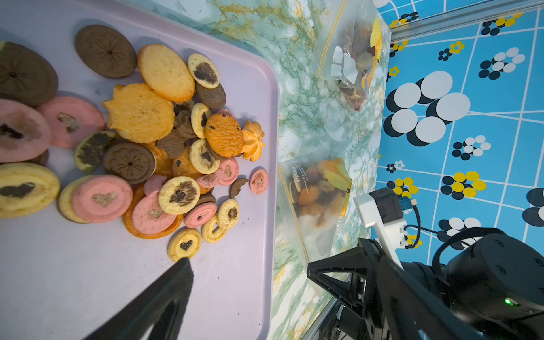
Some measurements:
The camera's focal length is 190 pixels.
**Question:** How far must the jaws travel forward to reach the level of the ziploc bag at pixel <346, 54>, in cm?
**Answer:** 33.2 centimeters or so.

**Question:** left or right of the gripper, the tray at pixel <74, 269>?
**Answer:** Left, that's it.

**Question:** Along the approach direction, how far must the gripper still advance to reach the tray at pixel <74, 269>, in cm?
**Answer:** 2.6 centimeters more.

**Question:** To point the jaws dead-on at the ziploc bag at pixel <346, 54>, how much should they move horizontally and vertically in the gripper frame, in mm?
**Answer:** Shift 121 millimeters right and 91 millimeters up.

